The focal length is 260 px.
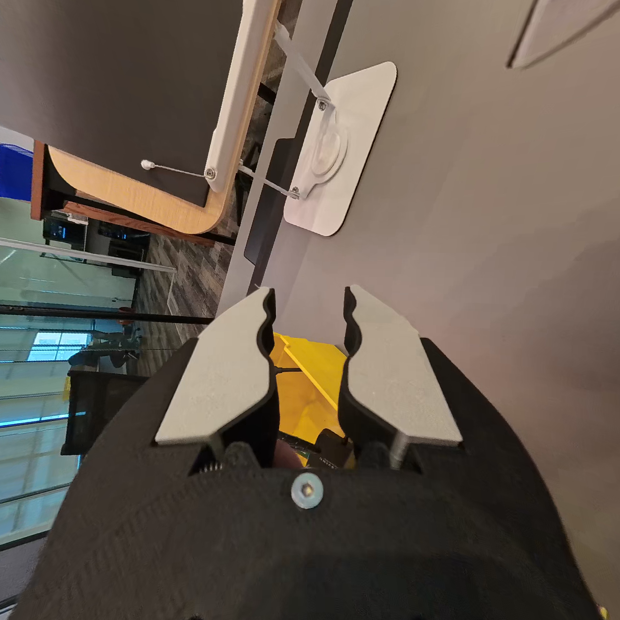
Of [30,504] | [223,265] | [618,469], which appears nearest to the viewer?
[618,469]

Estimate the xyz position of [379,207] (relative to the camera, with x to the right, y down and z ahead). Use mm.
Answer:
(88, -129, 327)

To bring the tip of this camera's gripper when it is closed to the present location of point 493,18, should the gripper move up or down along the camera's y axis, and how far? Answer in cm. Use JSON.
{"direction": "up", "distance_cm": 26.3}

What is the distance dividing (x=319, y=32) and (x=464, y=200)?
0.45 meters

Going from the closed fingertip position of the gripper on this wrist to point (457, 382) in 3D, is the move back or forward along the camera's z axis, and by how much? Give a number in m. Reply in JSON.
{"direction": "back", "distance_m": 0.067}

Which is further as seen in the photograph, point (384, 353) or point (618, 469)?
point (618, 469)

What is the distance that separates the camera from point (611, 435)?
0.17 metres

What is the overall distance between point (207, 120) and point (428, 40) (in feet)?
0.87

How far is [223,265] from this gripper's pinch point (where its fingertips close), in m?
2.54

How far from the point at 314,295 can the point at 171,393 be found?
0.34m

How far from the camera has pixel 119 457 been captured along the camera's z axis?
0.190 ft

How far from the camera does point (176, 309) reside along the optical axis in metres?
3.71

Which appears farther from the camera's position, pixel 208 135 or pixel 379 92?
pixel 379 92

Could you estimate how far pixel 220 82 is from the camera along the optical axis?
10.58 inches

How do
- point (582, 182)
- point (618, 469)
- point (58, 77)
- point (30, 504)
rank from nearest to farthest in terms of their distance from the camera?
1. point (618, 469)
2. point (582, 182)
3. point (58, 77)
4. point (30, 504)

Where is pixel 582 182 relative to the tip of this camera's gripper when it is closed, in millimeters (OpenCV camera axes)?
(199, -83, 47)

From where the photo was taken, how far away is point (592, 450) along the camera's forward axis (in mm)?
175

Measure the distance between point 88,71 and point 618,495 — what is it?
606 millimetres

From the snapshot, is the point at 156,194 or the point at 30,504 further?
the point at 30,504

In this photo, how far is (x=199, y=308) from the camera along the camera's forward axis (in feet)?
9.77

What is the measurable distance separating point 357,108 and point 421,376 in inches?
16.50

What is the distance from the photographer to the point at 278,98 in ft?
1.81

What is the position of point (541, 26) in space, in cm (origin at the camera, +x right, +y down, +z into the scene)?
(7.0, -8.6, 7.9)

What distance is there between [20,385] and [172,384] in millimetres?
6999

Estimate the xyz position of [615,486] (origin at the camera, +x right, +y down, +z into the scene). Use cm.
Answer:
(19.5, 11.2, 16.6)

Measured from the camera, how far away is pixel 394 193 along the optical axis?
312 millimetres

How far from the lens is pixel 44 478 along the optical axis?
12.987 feet
